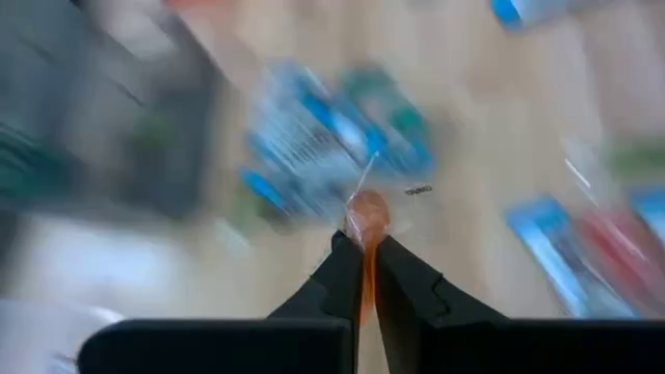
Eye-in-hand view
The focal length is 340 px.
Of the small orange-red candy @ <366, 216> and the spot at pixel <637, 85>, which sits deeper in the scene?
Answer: spot at pixel <637, 85>
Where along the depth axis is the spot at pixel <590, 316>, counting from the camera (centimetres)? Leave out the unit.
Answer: 19.7
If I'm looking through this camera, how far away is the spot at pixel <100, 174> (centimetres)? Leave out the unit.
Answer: 38.3
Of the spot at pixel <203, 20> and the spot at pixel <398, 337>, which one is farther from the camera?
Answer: spot at pixel <203, 20>
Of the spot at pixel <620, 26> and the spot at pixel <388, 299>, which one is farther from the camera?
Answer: spot at pixel <620, 26>
